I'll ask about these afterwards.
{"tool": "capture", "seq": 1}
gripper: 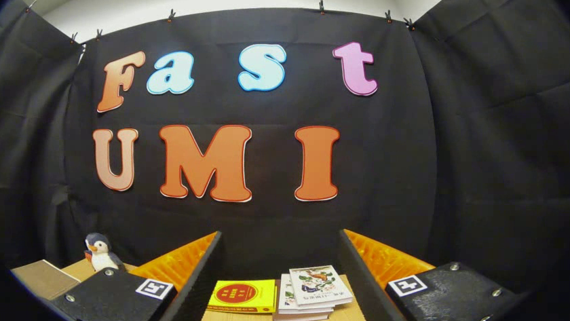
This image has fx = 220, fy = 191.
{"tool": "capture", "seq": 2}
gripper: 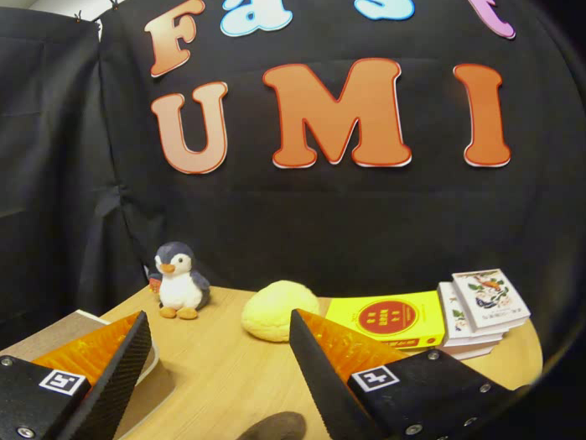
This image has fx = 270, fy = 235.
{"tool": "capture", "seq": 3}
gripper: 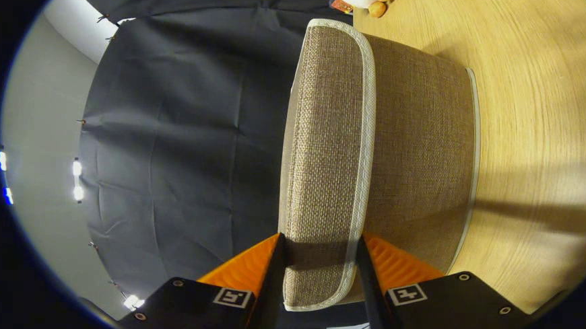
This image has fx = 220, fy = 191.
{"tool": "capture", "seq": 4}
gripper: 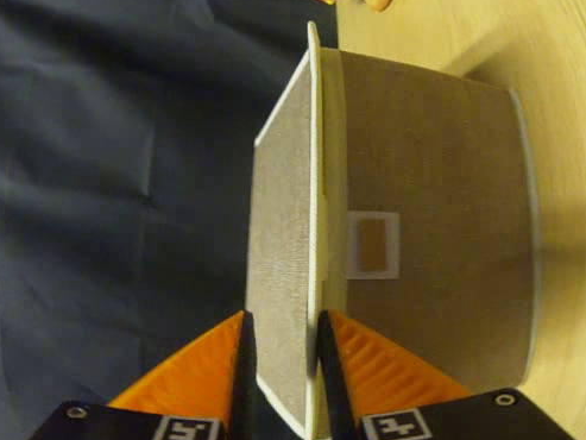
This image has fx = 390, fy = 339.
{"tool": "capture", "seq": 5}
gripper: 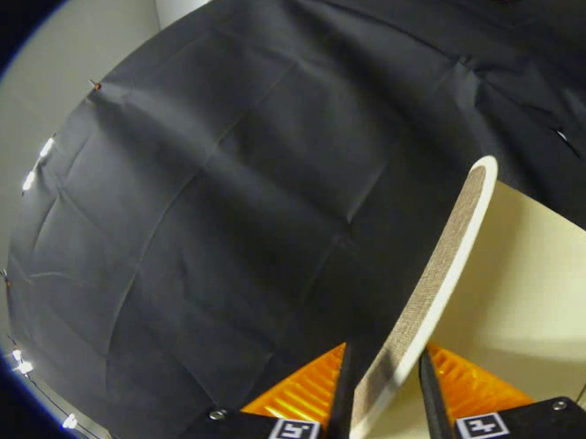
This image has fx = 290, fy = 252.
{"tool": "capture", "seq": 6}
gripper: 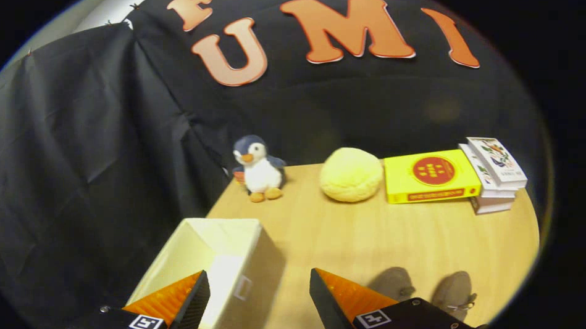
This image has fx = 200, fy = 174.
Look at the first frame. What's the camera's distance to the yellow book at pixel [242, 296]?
I'd estimate 21 in.
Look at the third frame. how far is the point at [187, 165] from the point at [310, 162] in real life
approx 33 in
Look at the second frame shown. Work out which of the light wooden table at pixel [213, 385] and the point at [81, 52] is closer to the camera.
The light wooden table at pixel [213, 385].
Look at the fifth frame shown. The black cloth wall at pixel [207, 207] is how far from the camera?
26 in from the camera.
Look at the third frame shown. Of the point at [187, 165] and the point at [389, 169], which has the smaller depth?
The point at [389, 169] is closest.
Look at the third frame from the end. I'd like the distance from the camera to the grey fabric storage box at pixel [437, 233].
The depth is 9 in.
